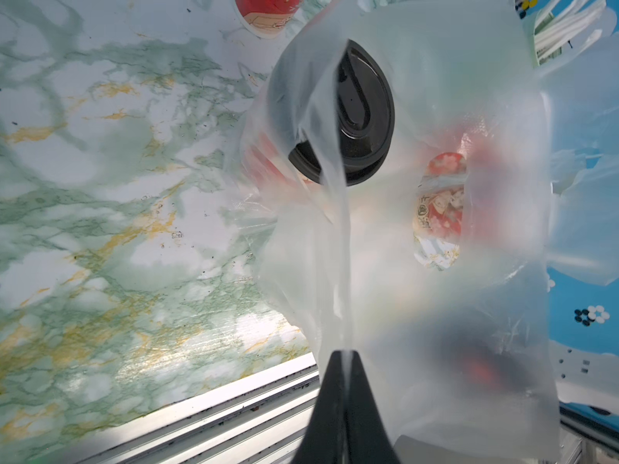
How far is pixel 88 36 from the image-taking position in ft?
0.80

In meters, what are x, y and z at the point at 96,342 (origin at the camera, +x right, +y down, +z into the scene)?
(-0.186, 0.091, 0.259)

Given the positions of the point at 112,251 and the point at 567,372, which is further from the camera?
the point at 567,372

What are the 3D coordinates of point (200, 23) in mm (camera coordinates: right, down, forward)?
(-113, -208, 280)

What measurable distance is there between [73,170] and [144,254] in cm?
8.6

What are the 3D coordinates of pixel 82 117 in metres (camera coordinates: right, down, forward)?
(-0.195, -0.094, 0.245)

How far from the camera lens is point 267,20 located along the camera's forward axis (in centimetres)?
28.2

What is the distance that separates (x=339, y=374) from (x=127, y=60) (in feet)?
1.03

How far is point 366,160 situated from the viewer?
16.5 centimetres

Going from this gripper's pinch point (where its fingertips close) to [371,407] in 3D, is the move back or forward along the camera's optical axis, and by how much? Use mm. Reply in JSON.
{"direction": "back", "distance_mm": 28}

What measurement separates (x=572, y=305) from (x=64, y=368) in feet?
3.02

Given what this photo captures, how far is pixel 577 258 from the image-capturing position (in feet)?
0.73

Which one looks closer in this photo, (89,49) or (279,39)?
(89,49)

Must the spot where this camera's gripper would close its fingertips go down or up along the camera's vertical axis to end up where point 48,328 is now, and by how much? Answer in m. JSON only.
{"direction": "down", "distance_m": 0.028}

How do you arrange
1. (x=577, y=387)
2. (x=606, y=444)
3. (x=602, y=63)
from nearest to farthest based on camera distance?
(x=602, y=63)
(x=577, y=387)
(x=606, y=444)

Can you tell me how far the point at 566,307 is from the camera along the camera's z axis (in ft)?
1.94

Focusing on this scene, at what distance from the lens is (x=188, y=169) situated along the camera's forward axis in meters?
0.28

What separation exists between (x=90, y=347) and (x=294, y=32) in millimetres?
382

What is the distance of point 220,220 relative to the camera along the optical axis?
0.30 meters

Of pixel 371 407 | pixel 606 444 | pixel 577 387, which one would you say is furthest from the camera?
pixel 606 444

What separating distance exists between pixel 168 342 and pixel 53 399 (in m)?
0.08

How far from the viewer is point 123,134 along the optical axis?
0.847ft

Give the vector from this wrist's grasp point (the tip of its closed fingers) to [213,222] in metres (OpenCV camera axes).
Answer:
(-0.113, -0.057, 0.198)

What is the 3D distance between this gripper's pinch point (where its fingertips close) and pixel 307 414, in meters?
0.32

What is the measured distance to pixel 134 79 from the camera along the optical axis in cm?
25.9

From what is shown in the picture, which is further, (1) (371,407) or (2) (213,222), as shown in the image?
(2) (213,222)

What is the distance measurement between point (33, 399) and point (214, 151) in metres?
0.24
